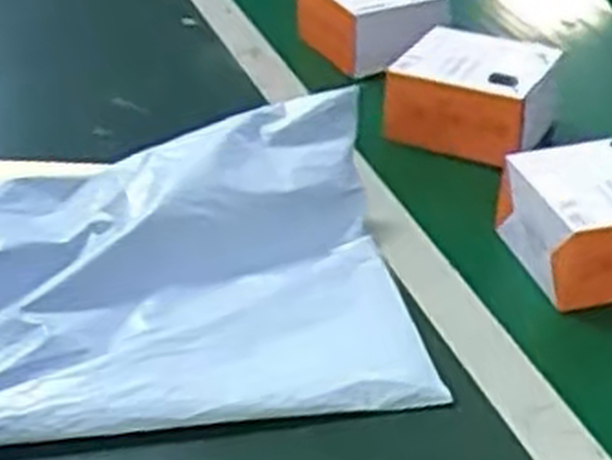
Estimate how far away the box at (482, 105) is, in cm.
85.3
